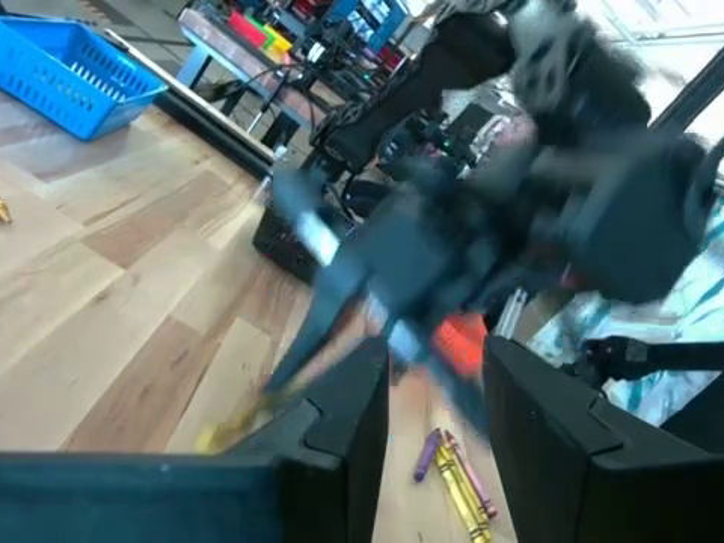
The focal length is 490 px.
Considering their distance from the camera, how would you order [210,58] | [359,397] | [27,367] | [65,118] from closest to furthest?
[359,397] → [27,367] → [65,118] → [210,58]

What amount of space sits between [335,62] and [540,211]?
6.081 ft

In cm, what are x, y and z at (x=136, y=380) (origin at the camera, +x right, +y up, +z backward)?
(-13.8, -6.7, -30.9)

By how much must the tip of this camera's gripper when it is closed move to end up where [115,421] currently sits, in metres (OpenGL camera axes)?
(-0.154, -0.063, -0.169)

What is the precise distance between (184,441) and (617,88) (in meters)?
0.317

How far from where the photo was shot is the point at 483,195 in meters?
0.253

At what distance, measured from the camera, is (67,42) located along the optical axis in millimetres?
557

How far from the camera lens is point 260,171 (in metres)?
0.741

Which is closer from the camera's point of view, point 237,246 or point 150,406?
point 150,406

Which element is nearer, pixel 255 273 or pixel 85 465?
pixel 85 465

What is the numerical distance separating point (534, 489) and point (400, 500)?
0.333m

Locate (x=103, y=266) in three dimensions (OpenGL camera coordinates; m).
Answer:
(-0.189, 0.004, -0.371)

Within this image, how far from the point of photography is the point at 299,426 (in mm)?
65

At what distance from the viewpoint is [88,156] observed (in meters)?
0.476

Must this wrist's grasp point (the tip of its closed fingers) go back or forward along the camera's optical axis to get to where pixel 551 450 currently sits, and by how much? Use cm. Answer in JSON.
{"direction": "back", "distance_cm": 4.1}

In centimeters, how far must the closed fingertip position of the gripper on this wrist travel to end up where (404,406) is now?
40.1

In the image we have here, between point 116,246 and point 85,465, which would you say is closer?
point 85,465

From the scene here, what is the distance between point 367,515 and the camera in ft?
0.238

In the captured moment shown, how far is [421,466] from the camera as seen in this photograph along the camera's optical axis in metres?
0.422

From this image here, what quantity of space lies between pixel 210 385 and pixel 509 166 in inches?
9.57

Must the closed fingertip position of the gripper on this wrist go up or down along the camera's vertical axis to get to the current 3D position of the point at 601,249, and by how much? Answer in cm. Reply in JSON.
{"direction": "up", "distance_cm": 2.9}

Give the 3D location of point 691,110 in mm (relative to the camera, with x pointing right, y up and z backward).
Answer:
(460, 224, -645)

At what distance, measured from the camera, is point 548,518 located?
6.9cm

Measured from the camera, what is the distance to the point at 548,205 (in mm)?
216

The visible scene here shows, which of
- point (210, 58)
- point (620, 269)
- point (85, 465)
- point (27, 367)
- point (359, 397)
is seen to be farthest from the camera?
point (210, 58)

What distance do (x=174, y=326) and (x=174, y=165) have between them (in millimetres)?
283

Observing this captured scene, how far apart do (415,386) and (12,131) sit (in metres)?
0.442
